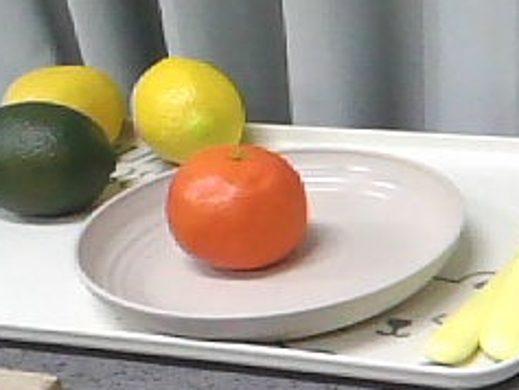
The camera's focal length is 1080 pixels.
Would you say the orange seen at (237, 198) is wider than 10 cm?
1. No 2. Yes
1
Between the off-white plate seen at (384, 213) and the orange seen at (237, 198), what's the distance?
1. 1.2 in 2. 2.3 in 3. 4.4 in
3
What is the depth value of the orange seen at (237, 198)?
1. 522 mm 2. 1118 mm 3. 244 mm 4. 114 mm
1
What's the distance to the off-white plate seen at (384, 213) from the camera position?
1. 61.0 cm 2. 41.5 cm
1
